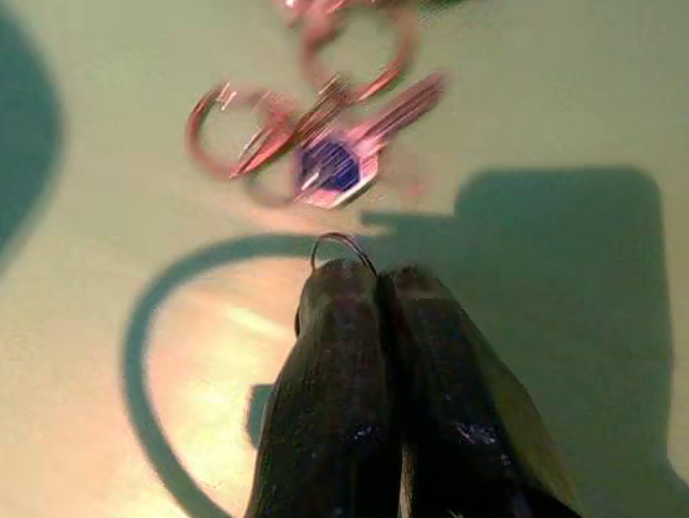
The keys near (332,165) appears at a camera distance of 13 centimeters.
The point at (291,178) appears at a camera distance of 13 centimeters.
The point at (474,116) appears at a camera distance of 13 centimeters.
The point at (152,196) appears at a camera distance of 14 centimeters.
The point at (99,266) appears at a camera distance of 13 centimeters.
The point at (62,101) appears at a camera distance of 14 centimeters.
